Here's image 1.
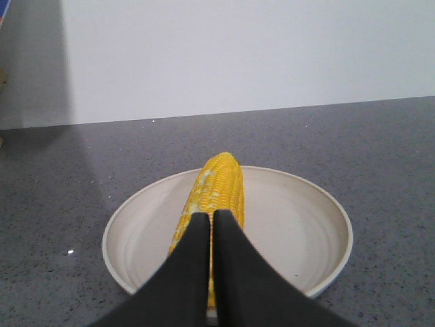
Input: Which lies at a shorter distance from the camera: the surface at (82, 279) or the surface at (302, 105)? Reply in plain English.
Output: Looking at the surface at (82, 279) and the surface at (302, 105), the camera sits closer to the surface at (82, 279).
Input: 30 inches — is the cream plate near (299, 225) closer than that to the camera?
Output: Yes.
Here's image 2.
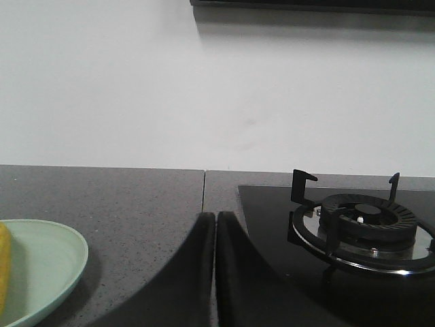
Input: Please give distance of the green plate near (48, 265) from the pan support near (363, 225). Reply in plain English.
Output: The vector from the green plate near (48, 265) to the pan support near (363, 225) has a length of 13.1 inches.
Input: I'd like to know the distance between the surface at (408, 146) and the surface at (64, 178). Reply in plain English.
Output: A straight line from the surface at (408, 146) to the surface at (64, 178) would be 26.2 inches long.
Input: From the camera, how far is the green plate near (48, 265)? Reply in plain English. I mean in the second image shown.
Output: Relative to the camera, the green plate near (48, 265) sits at a depth of 13.4 inches.
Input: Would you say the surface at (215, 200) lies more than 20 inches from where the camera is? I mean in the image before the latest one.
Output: No.
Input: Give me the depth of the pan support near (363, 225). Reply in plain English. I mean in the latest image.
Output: The picture puts the pan support near (363, 225) at a depth of 14.8 inches.
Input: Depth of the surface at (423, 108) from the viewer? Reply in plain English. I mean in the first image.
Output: By my estimate, the surface at (423, 108) is 23.3 inches from the camera.
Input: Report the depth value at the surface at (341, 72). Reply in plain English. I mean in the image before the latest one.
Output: The distance from the camera to the surface at (341, 72) is 25.4 inches.
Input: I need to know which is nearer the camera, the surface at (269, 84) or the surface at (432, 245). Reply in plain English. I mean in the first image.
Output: Looking at the surface at (269, 84) and the surface at (432, 245), the camera sits closer to the surface at (432, 245).
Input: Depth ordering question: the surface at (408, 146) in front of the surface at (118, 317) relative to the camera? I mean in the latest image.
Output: No.
